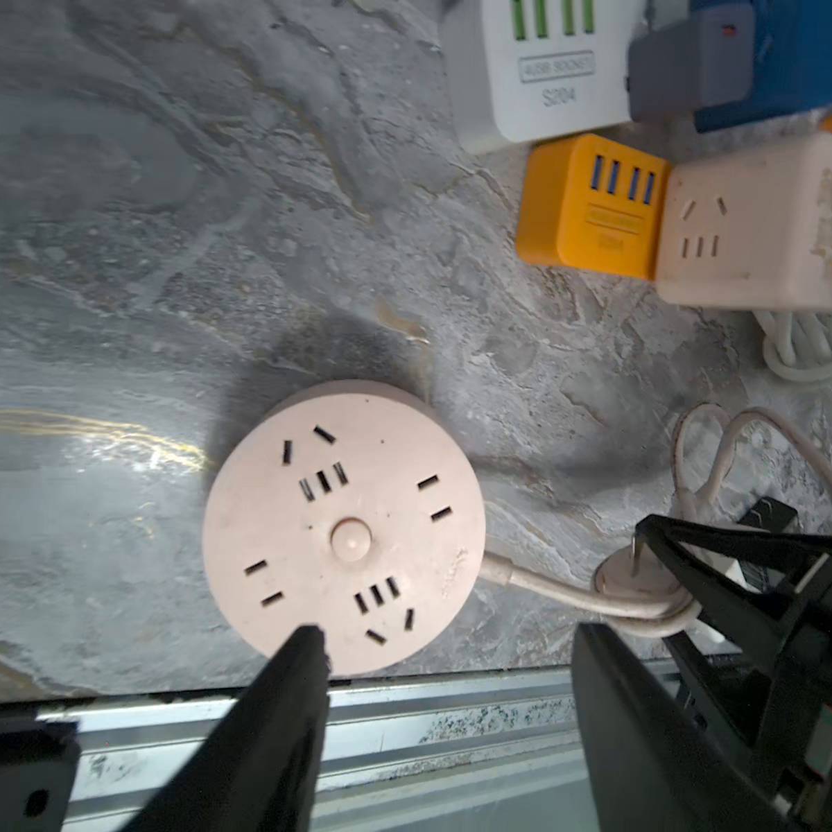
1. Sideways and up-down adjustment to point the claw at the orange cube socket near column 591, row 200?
Right: 5.6 cm; up: 6.8 cm.
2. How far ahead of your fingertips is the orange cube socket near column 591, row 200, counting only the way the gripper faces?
Around 14.2 cm.
